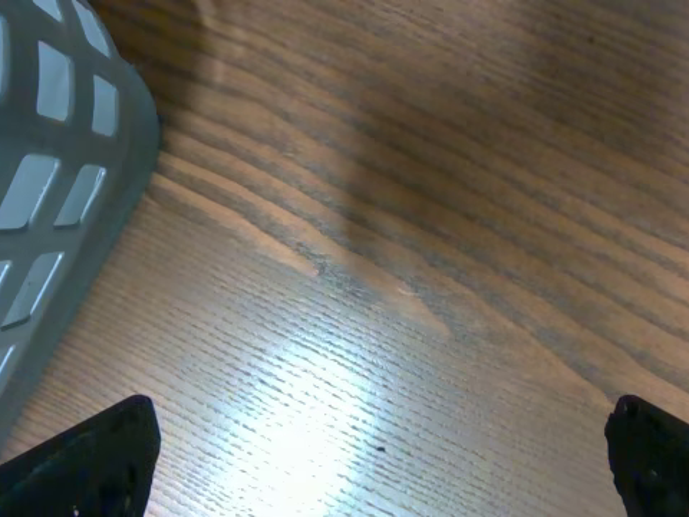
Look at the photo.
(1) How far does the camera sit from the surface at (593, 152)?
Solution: 176 mm
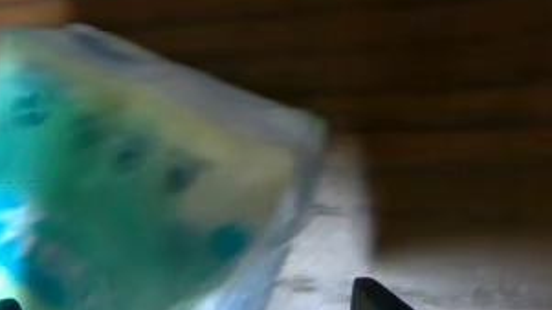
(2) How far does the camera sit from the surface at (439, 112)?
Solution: 101 mm
